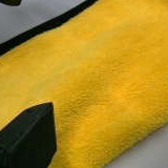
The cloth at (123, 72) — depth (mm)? roughly 169 mm
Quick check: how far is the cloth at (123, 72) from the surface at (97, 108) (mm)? roughly 35 mm
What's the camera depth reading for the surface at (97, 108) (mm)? roughly 156 mm
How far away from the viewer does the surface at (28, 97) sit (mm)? roughly 179 mm
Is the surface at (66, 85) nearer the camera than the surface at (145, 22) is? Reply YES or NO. YES
